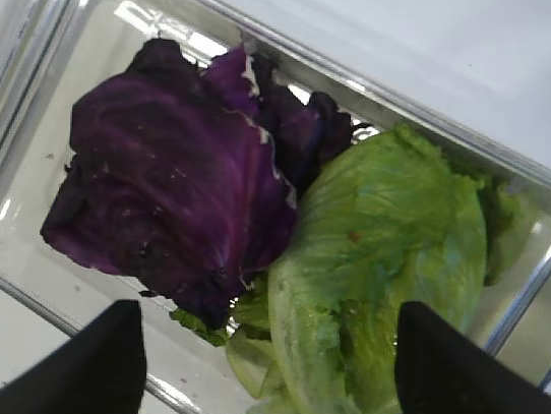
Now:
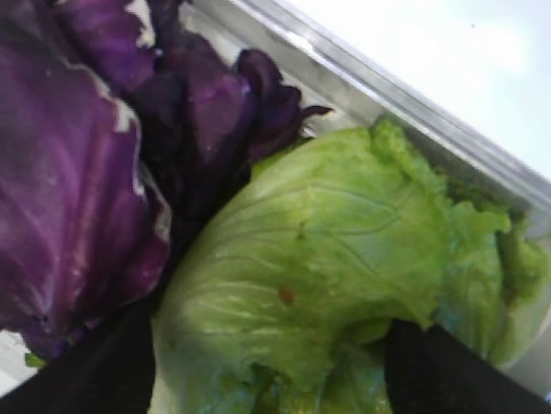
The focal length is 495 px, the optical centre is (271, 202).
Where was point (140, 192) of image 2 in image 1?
[278, 178]
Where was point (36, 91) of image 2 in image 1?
[212, 129]
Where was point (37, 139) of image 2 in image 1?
[215, 156]
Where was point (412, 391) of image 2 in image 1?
on the gripper
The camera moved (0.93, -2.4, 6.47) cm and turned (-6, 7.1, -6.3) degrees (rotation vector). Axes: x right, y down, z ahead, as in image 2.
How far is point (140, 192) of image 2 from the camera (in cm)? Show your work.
Same point in image 1: (278, 178)
Lens distortion: small
Corrected for the turn = (278, 178) rotated by (6, -7.1, 6.3) degrees = (222, 123)
Disparity in x = 222 - 140 = 82 px
Pixels from centre = 222 - 271 = -49 px
Depth = (focal length * move right - pixels from centre * move ahead) / disparity = (495 * 0.93 - (-49) * 6.47) / 82 = (460.35 - (-317.03)) / 82 = 777.38 / 82 = 9.5 cm
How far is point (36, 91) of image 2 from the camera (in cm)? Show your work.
Same point in image 1: (212, 129)
Lens distortion: small
Corrected for the turn = (212, 129) rotated by (6, -7.1, 6.3) degrees = (158, 63)
Disparity in x = 158 - 36 = 122 px
Pixels from centre = 158 - 271 = -113 px
Depth = (focal length * move right - pixels from centre * move ahead) / disparity = (495 * 0.93 - (-113) * 6.47) / 122 = (460.35 - (-731.11)) / 122 = 1191.46 / 122 = 9.8 cm
